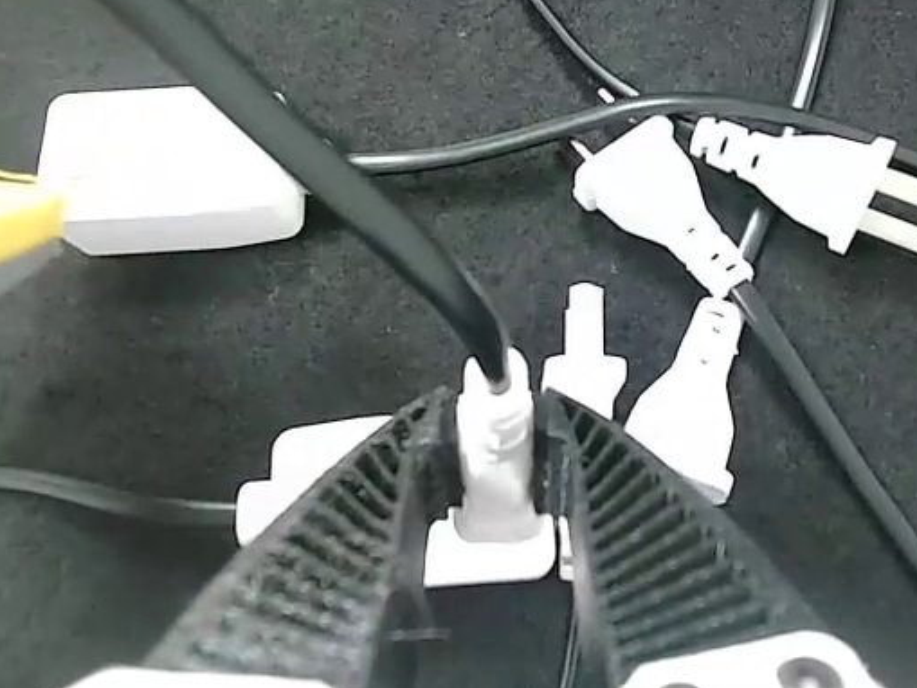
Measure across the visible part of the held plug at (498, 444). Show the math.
Real span ≈ 1.1 cm
Edge pixels: (458, 444), (532, 444)
Span in the image = 532 − 458 = 74 px
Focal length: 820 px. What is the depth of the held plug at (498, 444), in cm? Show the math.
Distance from the camera = focal length × real span ÷ span in the image = 820 × 1.1 ÷ 74 = 12.2 cm
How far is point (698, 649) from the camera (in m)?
0.083
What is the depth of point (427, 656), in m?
0.149
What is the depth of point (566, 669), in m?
0.147
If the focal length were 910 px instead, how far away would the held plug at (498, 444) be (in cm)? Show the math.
Distance from the camera = focal length × real span ÷ span in the image = 910 × 1.1 ÷ 74 = 13.5 cm
